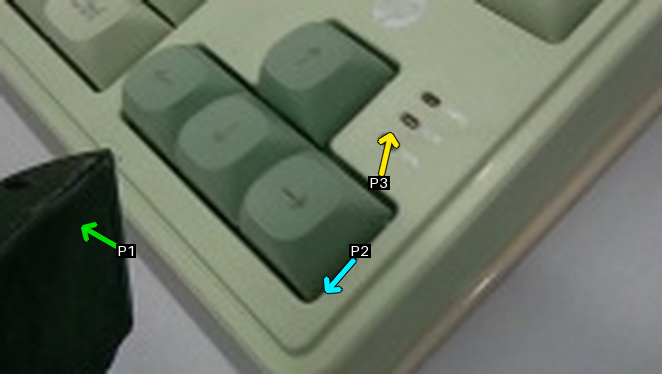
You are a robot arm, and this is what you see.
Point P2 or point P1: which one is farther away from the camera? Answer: Point P2, by depth.
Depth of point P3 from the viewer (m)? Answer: 0.129 metres.
